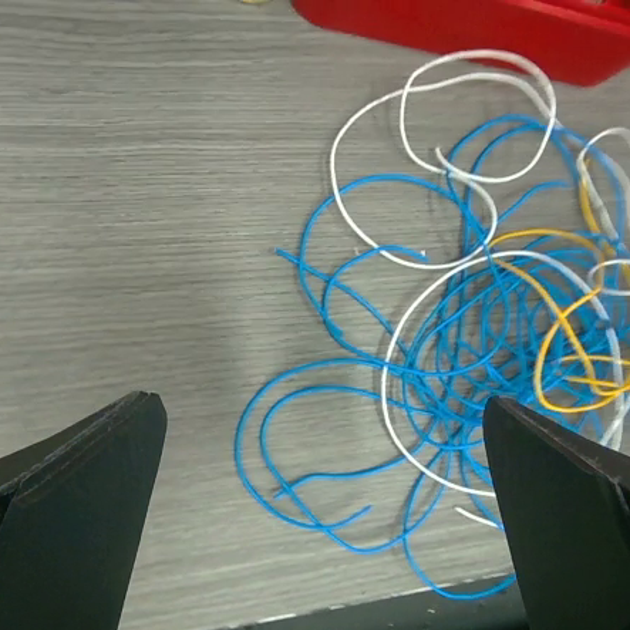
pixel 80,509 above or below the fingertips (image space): below
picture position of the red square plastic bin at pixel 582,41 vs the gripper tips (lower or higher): higher
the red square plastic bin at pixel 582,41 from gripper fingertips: 22.2 cm
